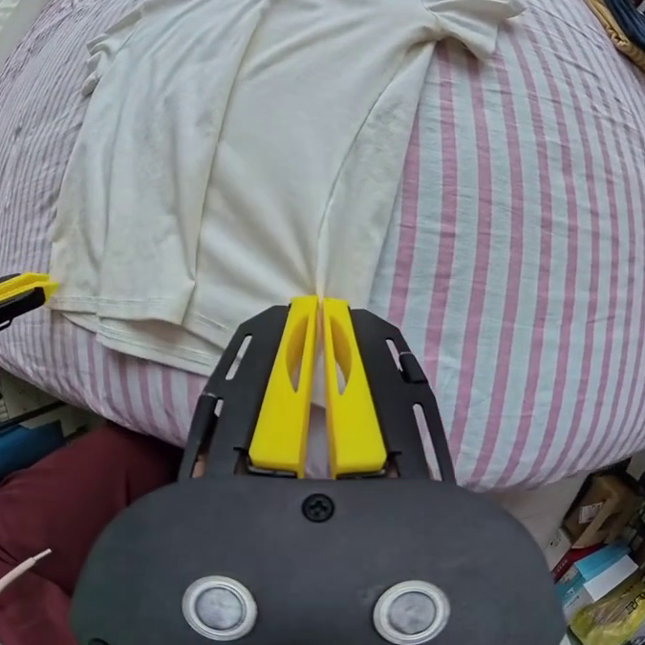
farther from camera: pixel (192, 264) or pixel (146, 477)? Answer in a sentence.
Pixel (146, 477) is deeper.
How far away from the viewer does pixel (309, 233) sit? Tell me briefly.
Depth: 0.200 metres.
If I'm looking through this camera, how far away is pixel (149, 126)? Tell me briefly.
About 0.210 metres from the camera.
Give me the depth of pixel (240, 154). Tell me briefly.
Roughly 0.199 metres from the viewpoint.
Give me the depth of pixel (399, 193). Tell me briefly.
About 0.194 metres from the camera.
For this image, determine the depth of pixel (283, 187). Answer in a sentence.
Pixel (283, 187) sits about 0.199 metres away.
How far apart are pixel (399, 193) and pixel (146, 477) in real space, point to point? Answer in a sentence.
I'd say 0.454 metres.
